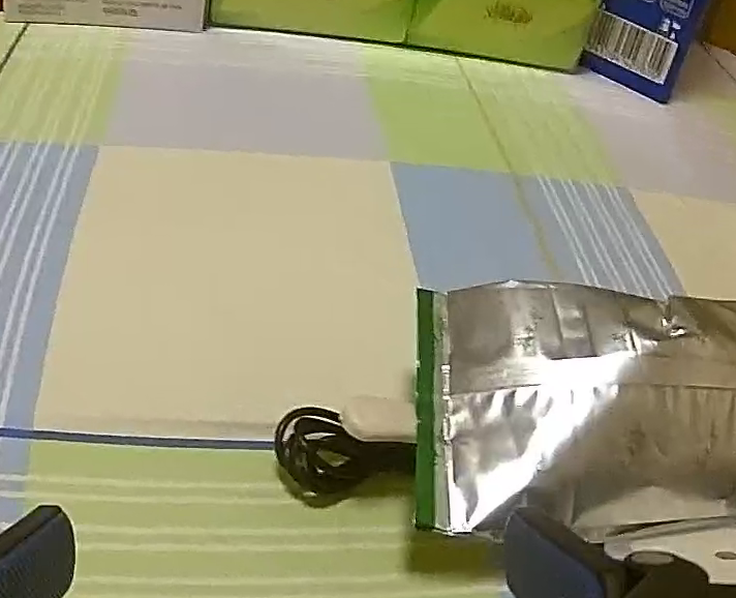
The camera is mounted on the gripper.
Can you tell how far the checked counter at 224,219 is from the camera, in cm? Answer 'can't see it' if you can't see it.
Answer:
31.7 centimetres
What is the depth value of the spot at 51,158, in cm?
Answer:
32.3 centimetres
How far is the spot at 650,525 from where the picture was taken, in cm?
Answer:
20.9 centimetres
